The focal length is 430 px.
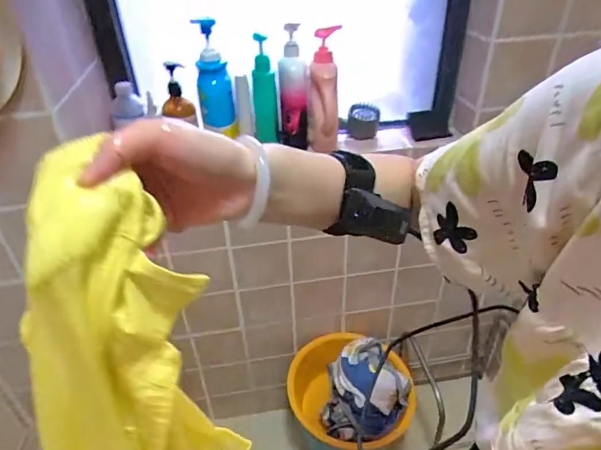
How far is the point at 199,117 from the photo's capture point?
941 mm

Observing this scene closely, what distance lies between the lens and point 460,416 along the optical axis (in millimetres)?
1521

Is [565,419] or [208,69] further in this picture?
[208,69]

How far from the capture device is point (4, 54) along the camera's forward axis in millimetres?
561

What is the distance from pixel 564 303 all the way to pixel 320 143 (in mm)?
795

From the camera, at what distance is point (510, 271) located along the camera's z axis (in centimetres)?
33.8

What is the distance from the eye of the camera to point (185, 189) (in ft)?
0.923

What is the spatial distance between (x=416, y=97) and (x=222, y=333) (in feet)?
2.819

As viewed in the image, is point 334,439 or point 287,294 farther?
point 287,294

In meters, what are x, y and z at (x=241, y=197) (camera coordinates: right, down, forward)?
(-0.040, -0.019, 0.294)

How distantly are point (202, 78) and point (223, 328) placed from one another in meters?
0.698

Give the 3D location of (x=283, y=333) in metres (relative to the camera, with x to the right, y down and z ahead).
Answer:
(-0.052, 0.331, 1.314)

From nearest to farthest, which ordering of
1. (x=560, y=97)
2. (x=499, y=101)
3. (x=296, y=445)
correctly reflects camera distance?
(x=560, y=97), (x=499, y=101), (x=296, y=445)

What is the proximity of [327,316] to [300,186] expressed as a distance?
101.7 centimetres

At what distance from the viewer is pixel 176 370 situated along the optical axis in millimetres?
281

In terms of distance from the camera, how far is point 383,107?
110.8 cm

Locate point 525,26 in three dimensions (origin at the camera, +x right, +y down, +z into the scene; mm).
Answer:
(484, -429, 928)

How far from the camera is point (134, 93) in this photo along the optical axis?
893mm

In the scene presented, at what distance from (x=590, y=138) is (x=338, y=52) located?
0.800 meters

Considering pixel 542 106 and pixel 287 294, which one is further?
pixel 287 294

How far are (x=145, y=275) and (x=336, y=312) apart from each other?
1.090 m

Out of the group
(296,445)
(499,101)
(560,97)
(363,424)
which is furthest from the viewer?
(296,445)

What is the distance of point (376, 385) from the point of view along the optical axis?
3.757 feet
